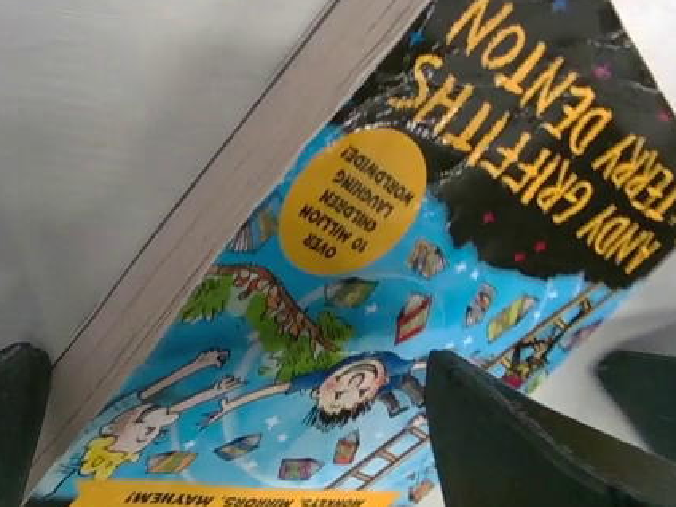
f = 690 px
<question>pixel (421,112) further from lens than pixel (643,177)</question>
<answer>No.</answer>
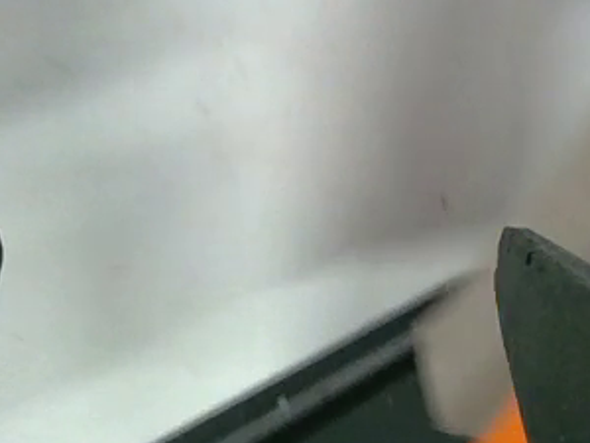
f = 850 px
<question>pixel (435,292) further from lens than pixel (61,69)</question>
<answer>Yes.</answer>
